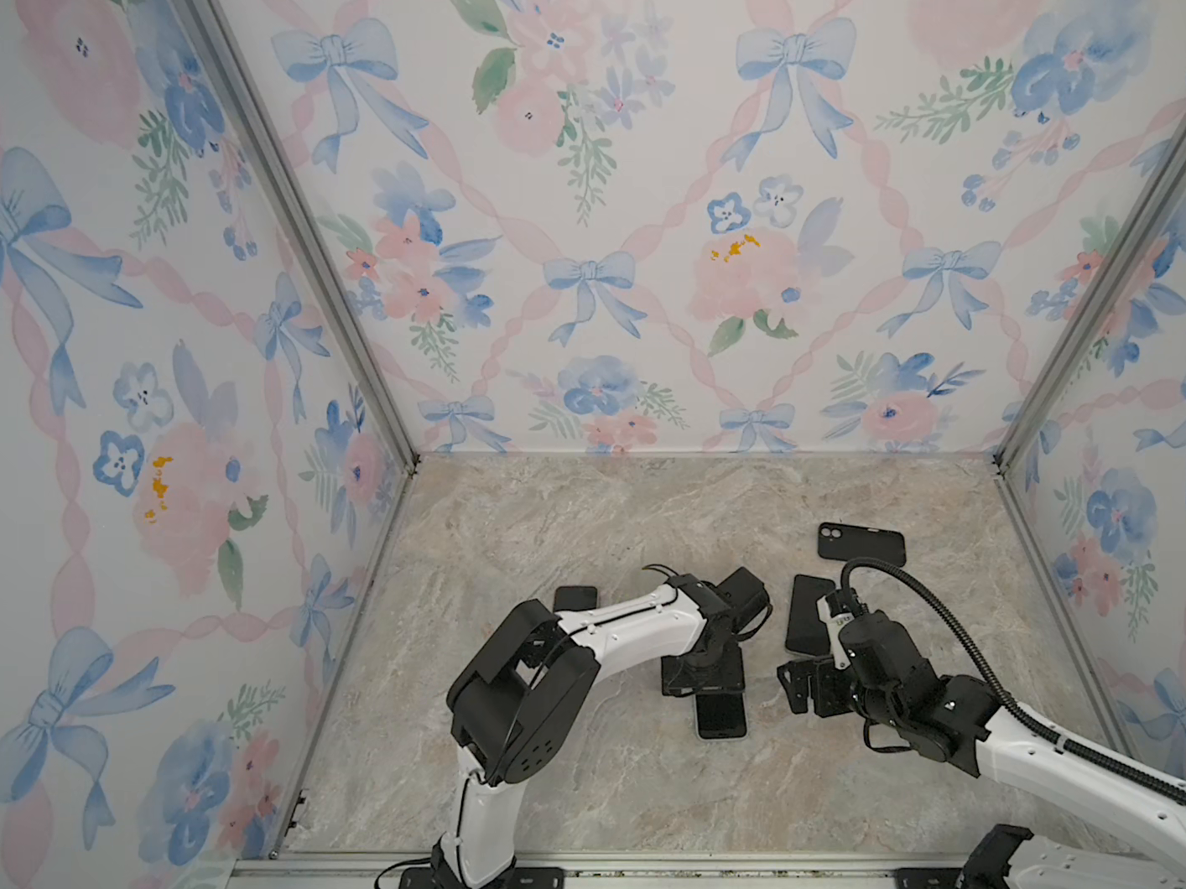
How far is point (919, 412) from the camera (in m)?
1.20
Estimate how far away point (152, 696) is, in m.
0.65
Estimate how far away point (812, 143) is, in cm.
84.0
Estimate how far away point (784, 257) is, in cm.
95.9
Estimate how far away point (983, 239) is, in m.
0.94
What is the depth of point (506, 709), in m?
0.52
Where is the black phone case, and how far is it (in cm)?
(886, 547), 110.3 cm
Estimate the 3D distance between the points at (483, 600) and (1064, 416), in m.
1.06
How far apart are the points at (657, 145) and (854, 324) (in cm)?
42.4
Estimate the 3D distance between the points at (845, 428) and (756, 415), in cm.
18.2
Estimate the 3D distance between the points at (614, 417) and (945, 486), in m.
0.65
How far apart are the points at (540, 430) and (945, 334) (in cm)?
75.0
